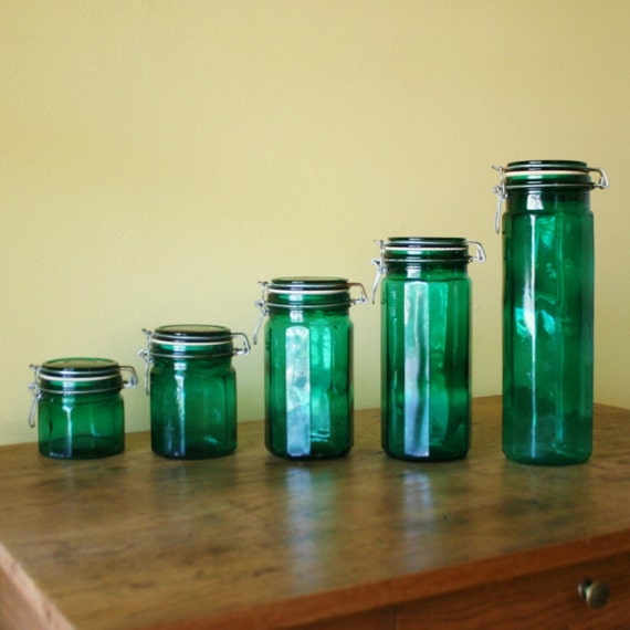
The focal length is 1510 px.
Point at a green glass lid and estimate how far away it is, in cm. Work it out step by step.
Position in the image: (308, 284)
Endpoints: (268, 285), (348, 284)
Size in the image = sqrt((348 - 268)^2 + (285 - 284)^2) = 80 px
Real size: about 9.2 cm
Depth = focal length * real size / size in the image = 1510 * 9.2 / 80 = 173.6 cm
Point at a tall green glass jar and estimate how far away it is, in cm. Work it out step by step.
Position in the image: (547, 311)
Endpoints: (547, 160), (547, 463)
Size in the image = 463 - 160 = 303 px
Real size: about 33.9 cm
Depth = focal length * real size / size in the image = 1510 * 33.9 / 303 = 168.9 cm
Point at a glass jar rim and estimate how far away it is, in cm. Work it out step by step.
Position in the image: (77, 369)
Endpoints: (37, 370), (119, 368)
Size in the image = sqrt((119 - 37)^2 + (370 - 368)^2) = 82 px
Real size: about 9.4 cm
Depth = focal length * real size / size in the image = 1510 * 9.4 / 82 = 173.1 cm
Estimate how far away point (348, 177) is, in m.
2.023
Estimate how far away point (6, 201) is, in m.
1.791
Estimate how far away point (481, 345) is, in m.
2.186
